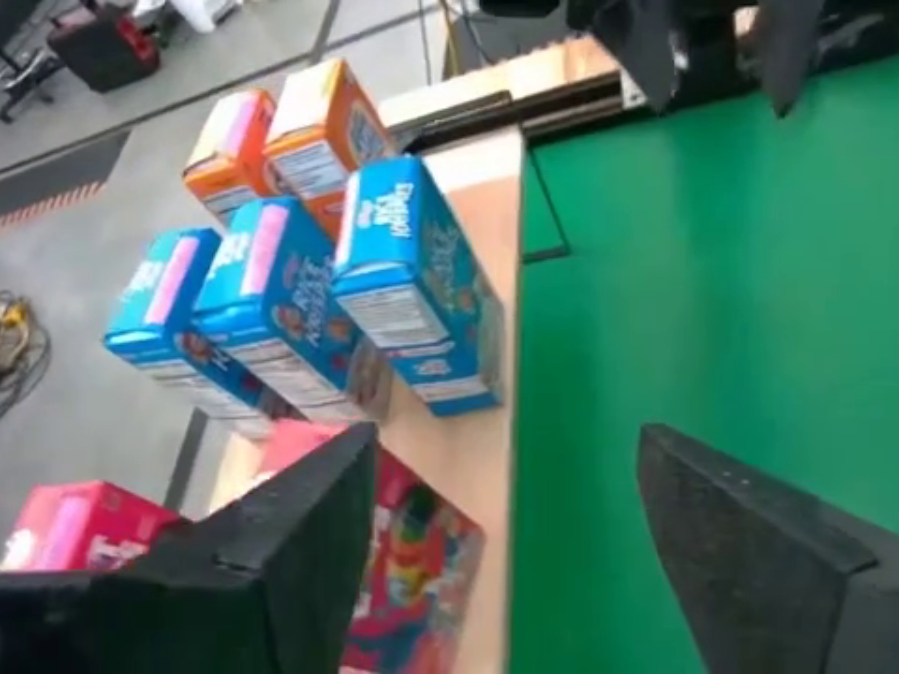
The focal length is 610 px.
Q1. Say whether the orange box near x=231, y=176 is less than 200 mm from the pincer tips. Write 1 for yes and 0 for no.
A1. 0

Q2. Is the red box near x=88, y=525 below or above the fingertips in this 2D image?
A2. In the 2D image, the red box near x=88, y=525 is below the fingertips.

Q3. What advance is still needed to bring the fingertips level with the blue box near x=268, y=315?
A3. 16.7 cm ahead.

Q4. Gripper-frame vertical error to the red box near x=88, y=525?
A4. The up/down move of the end effector in its own frame that lines it up with the red box near x=88, y=525 is 9.7 cm down.

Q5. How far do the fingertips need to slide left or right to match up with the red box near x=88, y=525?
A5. 15.8 cm to the left or so.

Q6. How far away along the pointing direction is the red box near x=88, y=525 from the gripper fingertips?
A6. 10.6 cm more.

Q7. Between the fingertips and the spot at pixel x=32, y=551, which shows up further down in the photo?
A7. In the photo, the spot at pixel x=32, y=551 appears further down.

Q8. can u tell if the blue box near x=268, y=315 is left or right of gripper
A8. Hmm, left.

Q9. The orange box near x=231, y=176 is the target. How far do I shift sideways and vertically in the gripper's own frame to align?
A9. Go 14.4 cm to the left and 2.5 cm up.

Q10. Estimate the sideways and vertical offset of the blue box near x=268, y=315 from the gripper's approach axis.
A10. In the end effector's frame, pointing the fingers straight at the blue box near x=268, y=315 calls for a shift of 9.6 cm to the left and 2.7 cm down.

